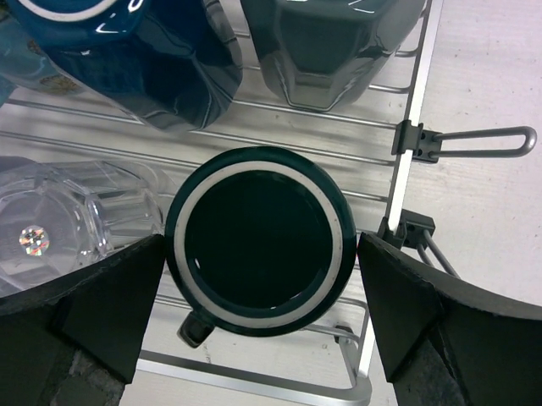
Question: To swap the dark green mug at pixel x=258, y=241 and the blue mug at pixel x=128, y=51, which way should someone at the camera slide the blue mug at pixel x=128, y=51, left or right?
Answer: right

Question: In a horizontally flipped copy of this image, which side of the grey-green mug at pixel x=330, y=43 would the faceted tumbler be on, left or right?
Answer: right

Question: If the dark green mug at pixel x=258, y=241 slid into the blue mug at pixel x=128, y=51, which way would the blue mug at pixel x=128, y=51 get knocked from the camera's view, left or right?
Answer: left

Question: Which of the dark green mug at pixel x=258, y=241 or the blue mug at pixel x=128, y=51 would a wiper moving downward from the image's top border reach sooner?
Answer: the blue mug

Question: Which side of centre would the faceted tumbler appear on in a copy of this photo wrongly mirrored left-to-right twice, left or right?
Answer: left

